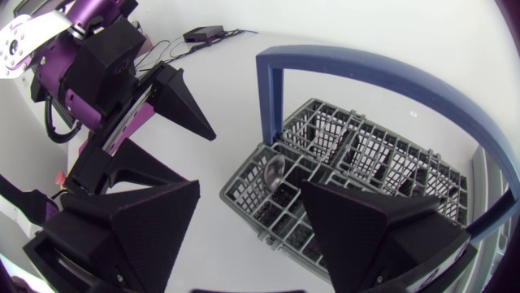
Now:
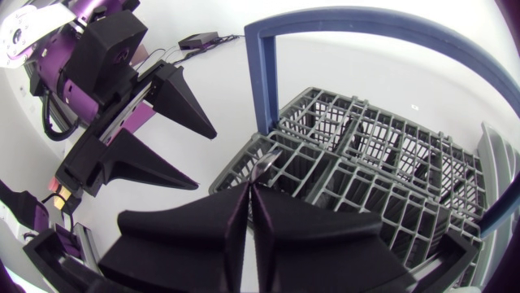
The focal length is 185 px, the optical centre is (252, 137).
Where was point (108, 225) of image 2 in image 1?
hidden
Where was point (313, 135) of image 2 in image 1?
[312, 148]
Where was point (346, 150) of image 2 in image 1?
[340, 164]
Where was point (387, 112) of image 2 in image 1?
[381, 128]
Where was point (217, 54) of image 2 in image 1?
[222, 48]
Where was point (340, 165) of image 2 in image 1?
[333, 177]
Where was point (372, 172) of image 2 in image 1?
[360, 185]
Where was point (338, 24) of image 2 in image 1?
[340, 72]
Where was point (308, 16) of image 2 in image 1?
[314, 60]
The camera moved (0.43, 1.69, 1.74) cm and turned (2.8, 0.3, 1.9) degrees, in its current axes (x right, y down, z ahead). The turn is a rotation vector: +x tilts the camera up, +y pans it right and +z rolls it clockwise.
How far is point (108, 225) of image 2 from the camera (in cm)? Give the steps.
In image 1: hidden, so can't triangulate
Depth: about 24.0 cm
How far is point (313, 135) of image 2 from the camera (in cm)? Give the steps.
In image 1: (312, 148)
Lens distortion: small
Without the rotation = (312, 148) rotated by (-2.8, -0.3, -1.9) degrees = (312, 155)
Shift in y = 155 - 135 = 20 px
Pixels from centre = 155 - 137 = 18 px
Depth = (focal length * move down - pixels from centre * move ahead) / shift = (185 * 1.69 - 18 * 1.74) / 20 = (312.65 - 31.32) / 20 = 281.33 / 20 = 14.1 cm
